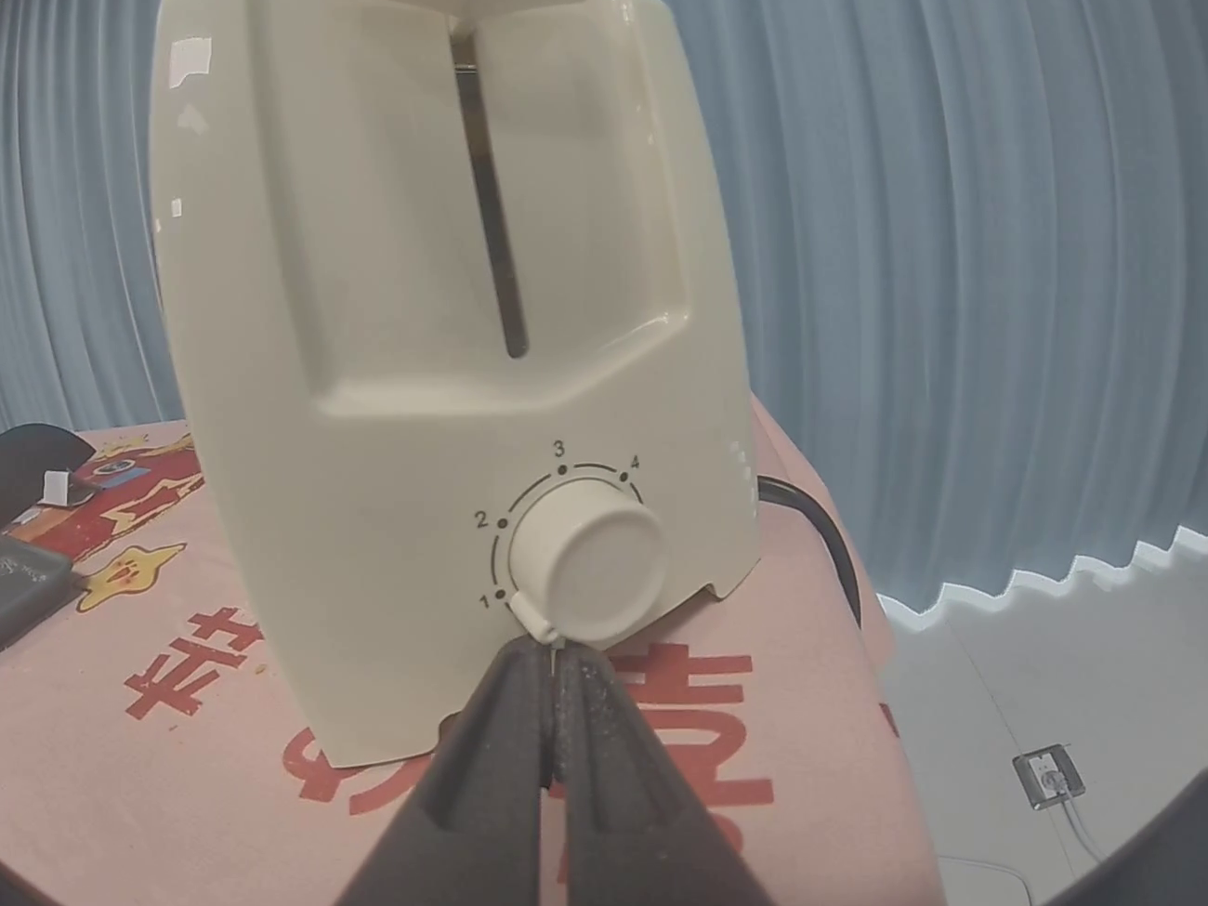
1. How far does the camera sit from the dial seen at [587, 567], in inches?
The camera is 3.2 inches from the dial seen at [587, 567].
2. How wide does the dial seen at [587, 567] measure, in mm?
Looks like 30 millimetres.
